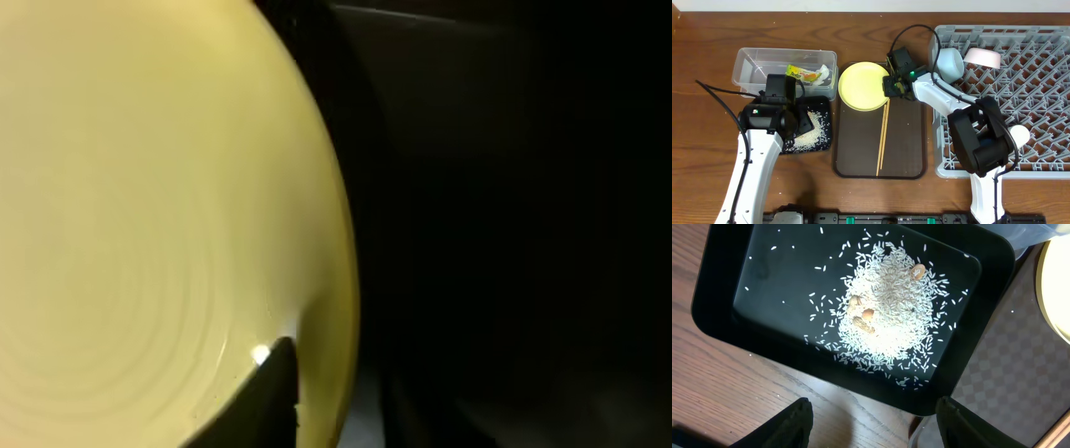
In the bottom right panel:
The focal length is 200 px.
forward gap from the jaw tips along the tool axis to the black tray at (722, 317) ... 0.138 m
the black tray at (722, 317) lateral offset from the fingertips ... Left: 0.167 m
